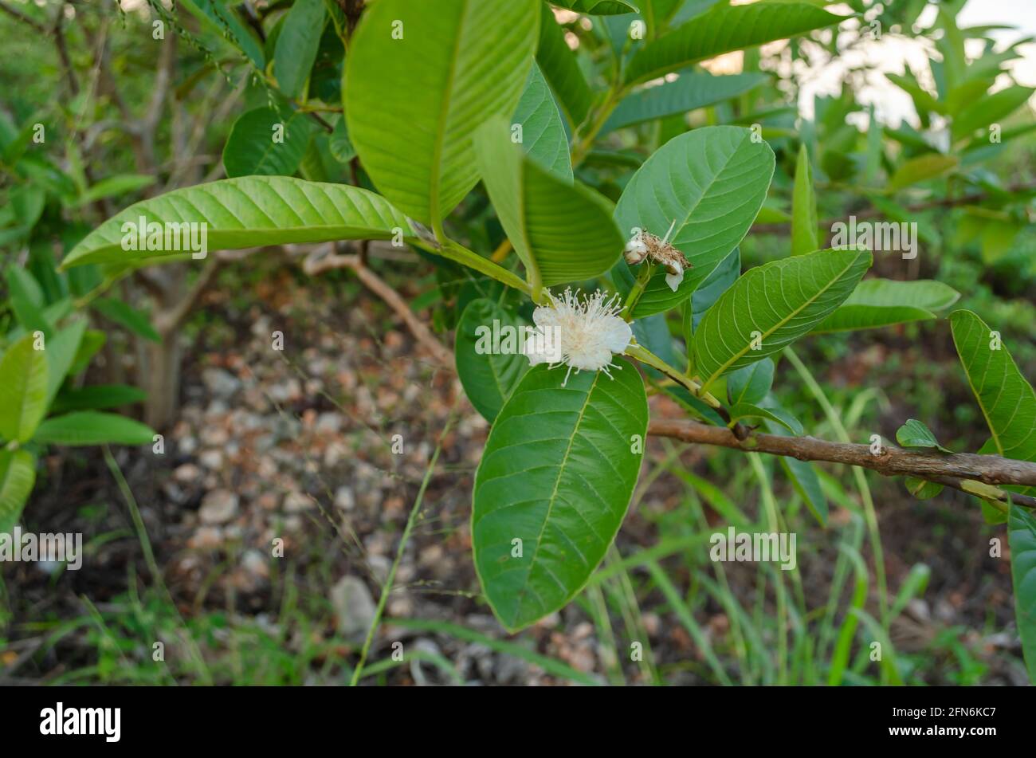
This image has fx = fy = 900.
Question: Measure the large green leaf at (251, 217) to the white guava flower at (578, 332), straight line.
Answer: About 9.8 centimetres.

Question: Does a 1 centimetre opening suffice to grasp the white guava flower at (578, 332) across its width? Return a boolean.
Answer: False

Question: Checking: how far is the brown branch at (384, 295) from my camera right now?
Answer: Approximately 45.0 centimetres.

